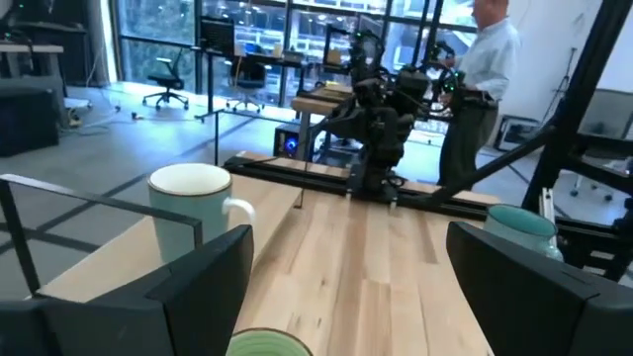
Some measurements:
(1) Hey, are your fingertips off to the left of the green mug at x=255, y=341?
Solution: No.
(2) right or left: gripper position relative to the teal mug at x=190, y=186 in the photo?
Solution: Right.
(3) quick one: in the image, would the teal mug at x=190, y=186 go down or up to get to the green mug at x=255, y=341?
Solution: Down.
